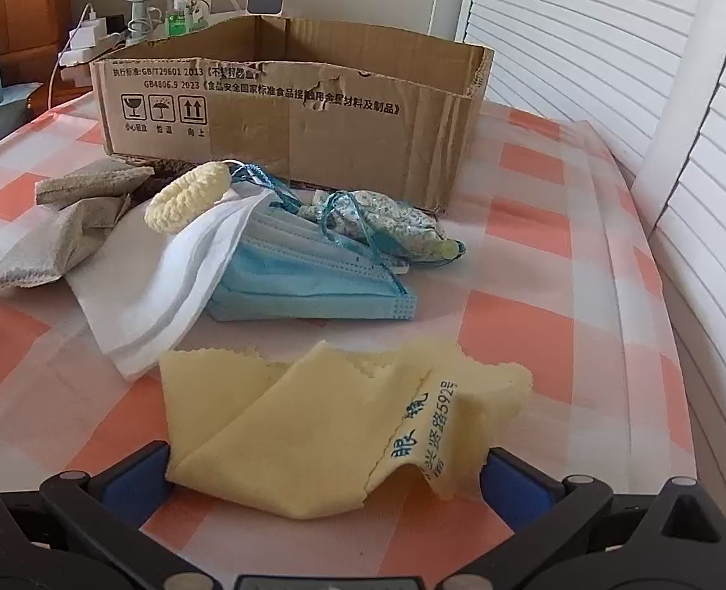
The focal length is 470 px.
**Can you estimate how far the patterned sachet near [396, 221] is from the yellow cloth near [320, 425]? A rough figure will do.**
Looks like 11 centimeters.

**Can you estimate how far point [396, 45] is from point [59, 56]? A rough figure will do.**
Looks like 70 centimeters.

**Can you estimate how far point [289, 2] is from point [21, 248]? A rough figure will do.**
Looks like 97 centimeters.

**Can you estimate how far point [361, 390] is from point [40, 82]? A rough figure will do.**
Looks like 97 centimeters.

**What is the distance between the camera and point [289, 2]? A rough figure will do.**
92 centimeters or so.

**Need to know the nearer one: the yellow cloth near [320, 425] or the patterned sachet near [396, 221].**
The yellow cloth is in front.

